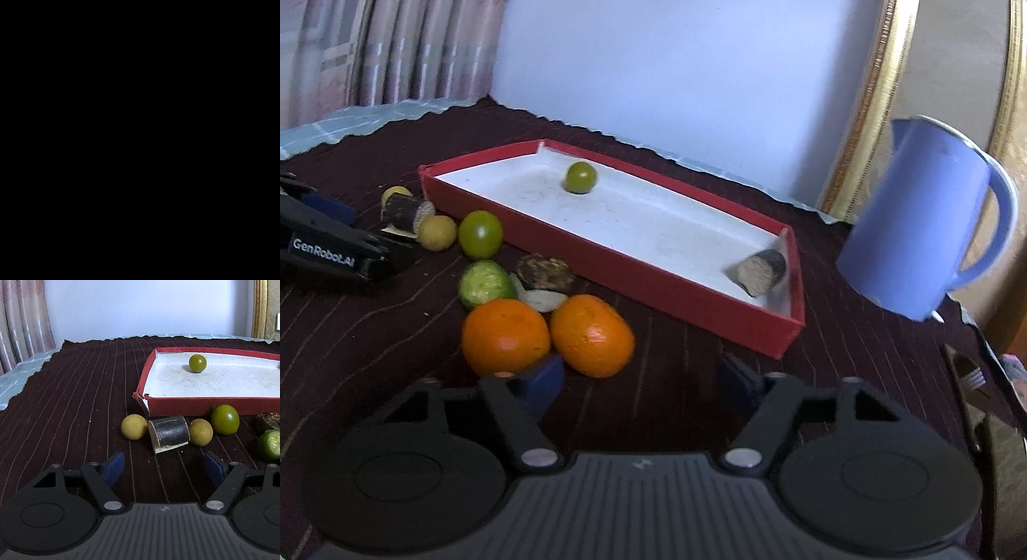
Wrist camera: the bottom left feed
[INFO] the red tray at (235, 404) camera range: 193 mm.
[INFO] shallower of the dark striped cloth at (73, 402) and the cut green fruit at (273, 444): The cut green fruit.
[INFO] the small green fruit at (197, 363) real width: 34 mm.
